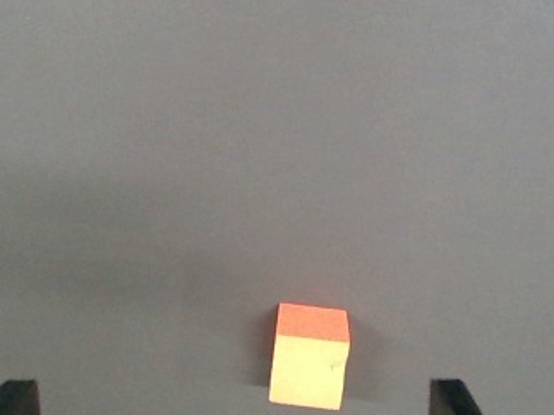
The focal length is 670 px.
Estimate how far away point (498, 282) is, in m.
0.575
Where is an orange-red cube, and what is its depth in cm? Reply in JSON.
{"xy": [311, 357], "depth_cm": 53.8}
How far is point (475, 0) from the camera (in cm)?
52.4
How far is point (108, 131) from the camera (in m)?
0.567
